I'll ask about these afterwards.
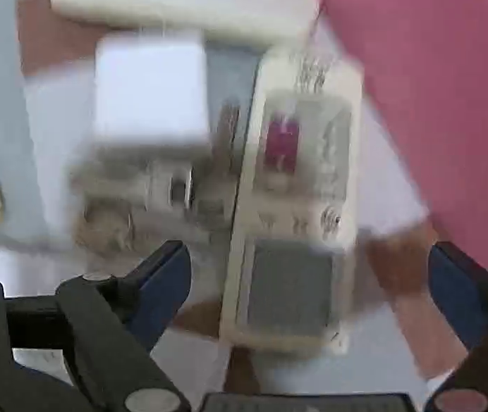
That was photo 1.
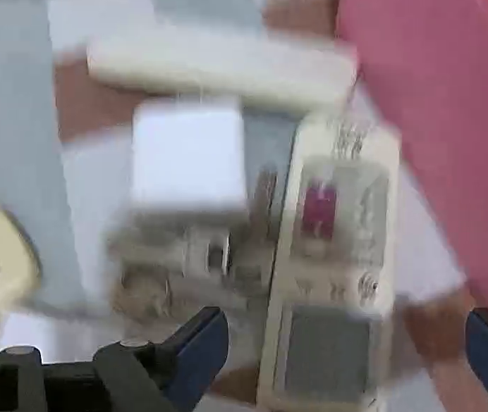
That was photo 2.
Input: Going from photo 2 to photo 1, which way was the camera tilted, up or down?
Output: Down
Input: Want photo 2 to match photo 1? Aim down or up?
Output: Down
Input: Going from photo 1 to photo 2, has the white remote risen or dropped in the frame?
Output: Dropped
